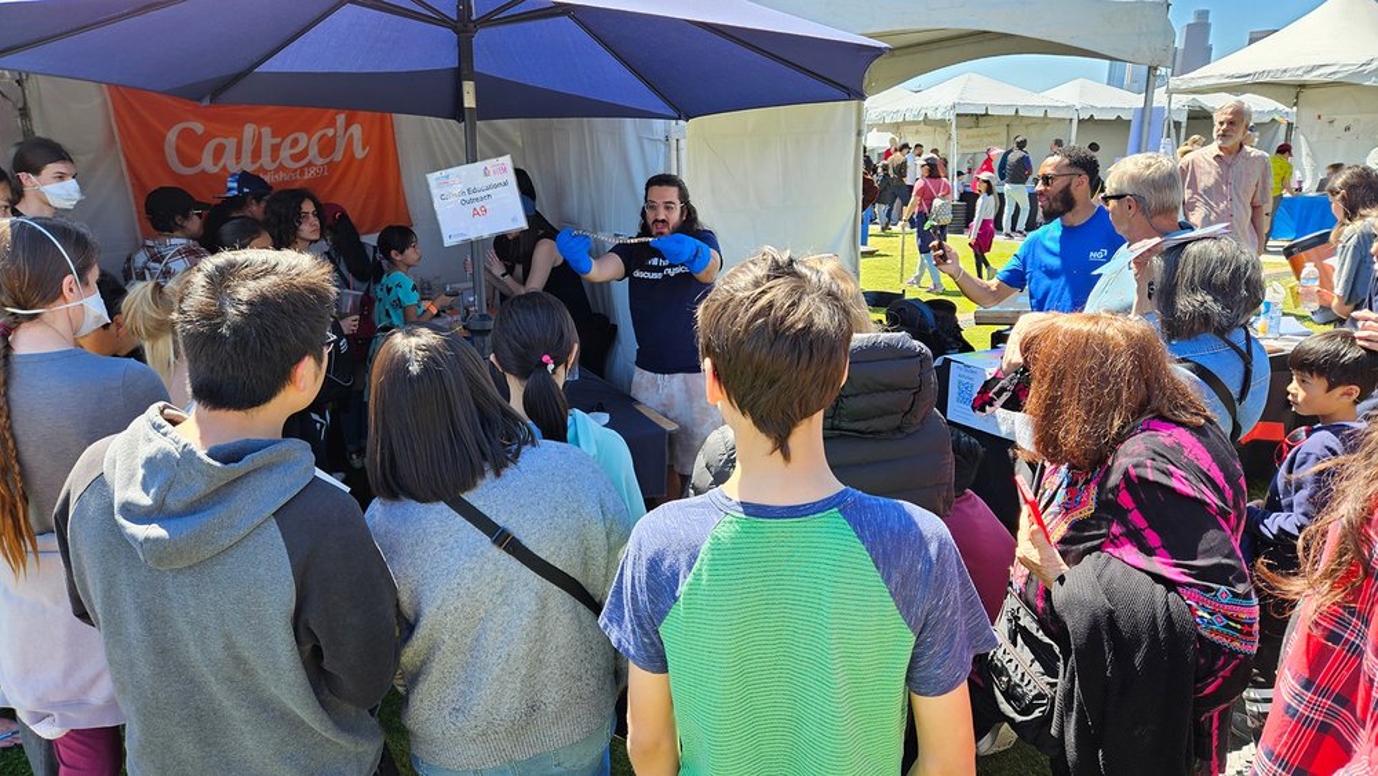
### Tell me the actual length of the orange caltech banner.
approx. 135 cm

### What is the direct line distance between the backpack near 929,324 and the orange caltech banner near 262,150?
approx. 322 cm

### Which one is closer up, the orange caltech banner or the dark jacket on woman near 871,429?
the dark jacket on woman

